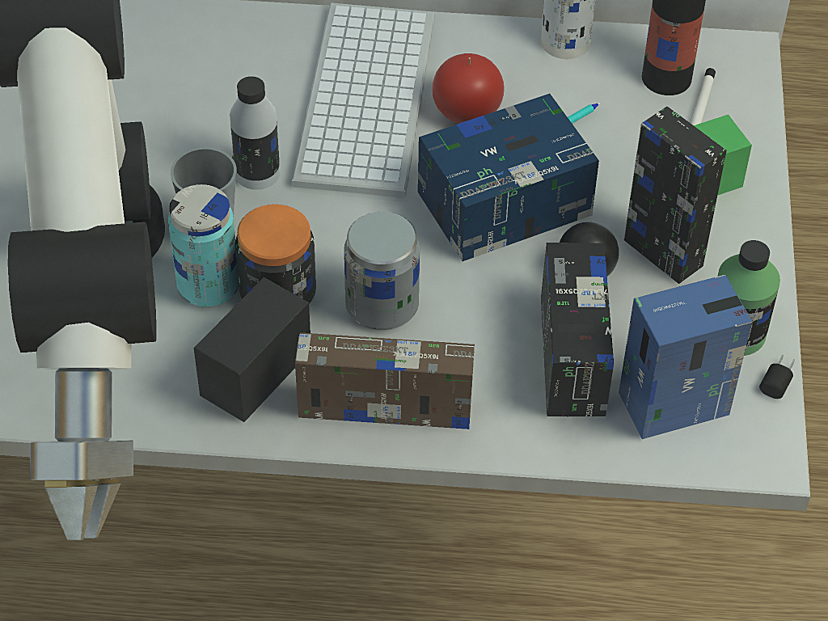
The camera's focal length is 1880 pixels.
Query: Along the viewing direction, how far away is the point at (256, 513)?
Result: 2.90 m
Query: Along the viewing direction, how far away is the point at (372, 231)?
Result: 1.95 m
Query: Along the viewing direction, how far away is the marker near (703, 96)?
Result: 2.22 m
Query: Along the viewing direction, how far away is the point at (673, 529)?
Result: 2.90 m
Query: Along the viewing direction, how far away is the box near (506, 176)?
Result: 2.03 m
